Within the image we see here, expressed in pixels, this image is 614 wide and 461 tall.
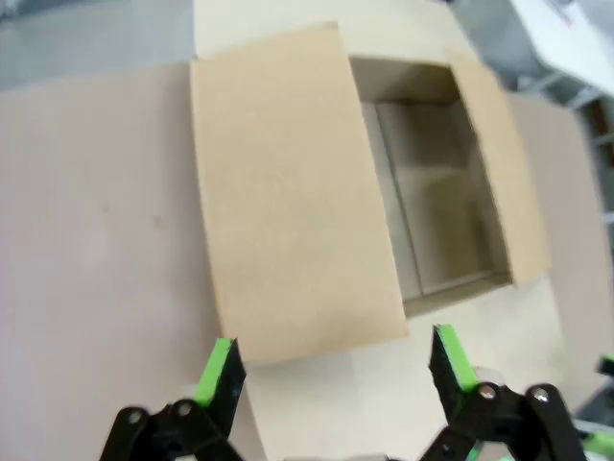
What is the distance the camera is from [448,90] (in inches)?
15.97

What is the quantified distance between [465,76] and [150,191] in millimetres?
342

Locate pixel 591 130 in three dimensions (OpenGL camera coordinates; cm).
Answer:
(219.7, 81.4, -195.0)

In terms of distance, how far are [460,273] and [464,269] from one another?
0.010m

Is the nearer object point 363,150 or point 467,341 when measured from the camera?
point 363,150

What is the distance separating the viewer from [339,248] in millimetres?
226

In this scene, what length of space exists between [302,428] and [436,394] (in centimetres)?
12.0

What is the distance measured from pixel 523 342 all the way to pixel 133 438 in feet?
1.174

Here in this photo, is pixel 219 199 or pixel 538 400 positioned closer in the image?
pixel 538 400

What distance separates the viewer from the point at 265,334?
227 mm

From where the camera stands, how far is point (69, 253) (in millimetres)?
296

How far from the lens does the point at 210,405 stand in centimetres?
9.6

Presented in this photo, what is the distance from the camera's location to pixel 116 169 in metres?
0.322

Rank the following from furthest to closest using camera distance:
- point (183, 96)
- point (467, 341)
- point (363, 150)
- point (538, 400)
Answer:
1. point (183, 96)
2. point (467, 341)
3. point (363, 150)
4. point (538, 400)

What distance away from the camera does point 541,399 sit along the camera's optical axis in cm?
7.7

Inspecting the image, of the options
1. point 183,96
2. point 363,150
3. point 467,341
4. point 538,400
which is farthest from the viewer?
point 183,96

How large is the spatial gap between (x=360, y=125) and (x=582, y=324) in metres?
0.596

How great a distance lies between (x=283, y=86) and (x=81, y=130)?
24.1 cm

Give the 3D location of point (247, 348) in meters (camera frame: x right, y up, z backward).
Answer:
(-0.040, -0.077, -0.228)

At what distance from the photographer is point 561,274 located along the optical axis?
1.594 feet

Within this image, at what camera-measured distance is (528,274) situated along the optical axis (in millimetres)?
284

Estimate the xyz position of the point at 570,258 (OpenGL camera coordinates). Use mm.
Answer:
(476, -42, -501)

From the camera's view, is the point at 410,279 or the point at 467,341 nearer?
the point at 467,341
